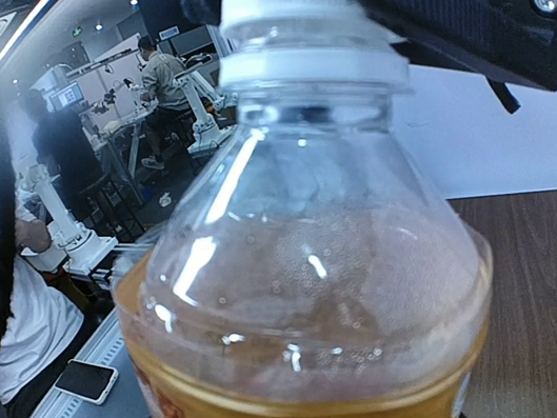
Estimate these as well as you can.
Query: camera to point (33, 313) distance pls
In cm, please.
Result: around 77.4 cm
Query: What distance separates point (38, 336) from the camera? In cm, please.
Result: around 75.6 cm
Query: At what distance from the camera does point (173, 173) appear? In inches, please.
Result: around 144.8 in
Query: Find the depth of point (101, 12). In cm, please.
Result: around 358.9 cm
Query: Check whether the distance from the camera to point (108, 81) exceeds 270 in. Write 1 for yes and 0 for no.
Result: 0
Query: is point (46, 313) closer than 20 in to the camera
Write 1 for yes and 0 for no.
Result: 0
